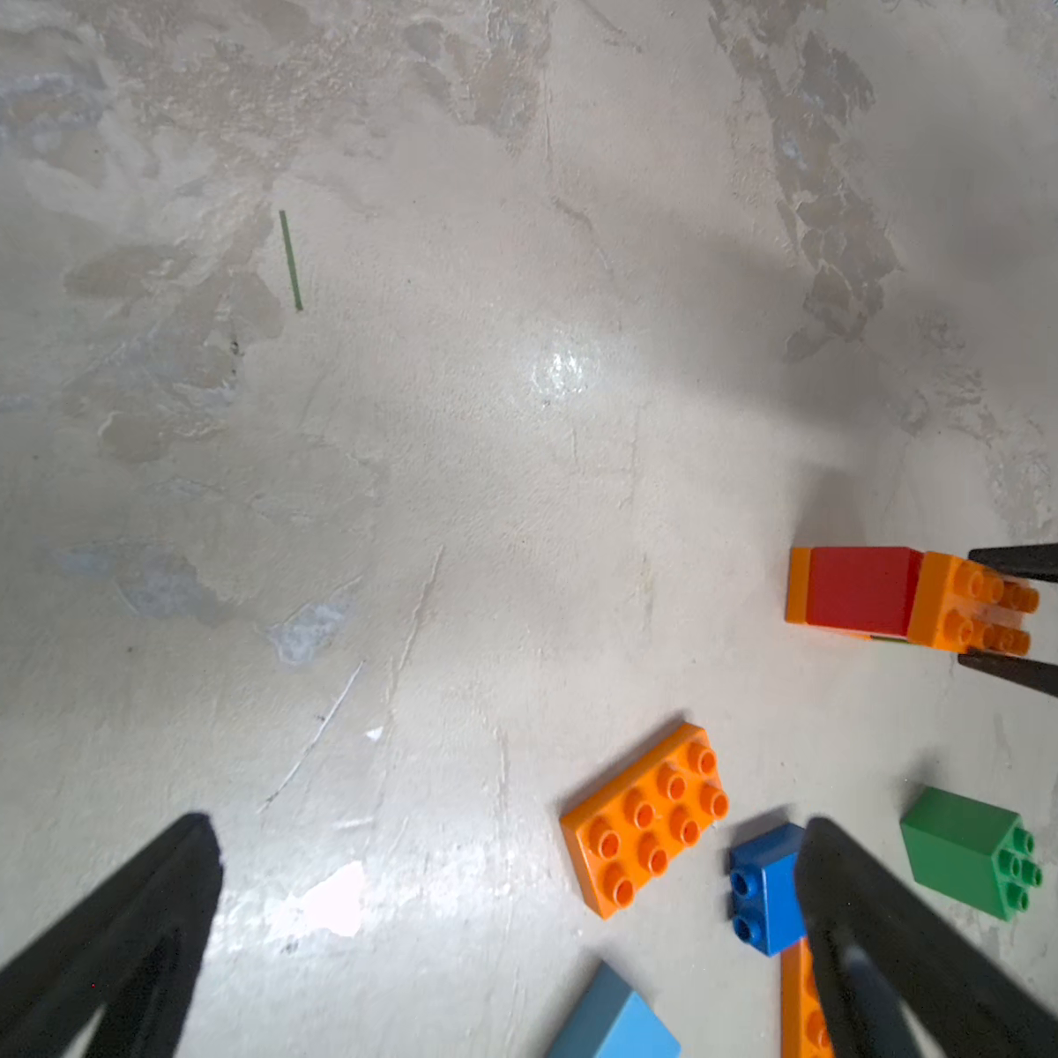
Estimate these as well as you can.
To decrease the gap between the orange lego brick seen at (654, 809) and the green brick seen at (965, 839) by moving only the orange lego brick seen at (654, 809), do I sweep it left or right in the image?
Right
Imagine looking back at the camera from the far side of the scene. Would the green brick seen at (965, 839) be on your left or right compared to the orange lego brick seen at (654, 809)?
Left
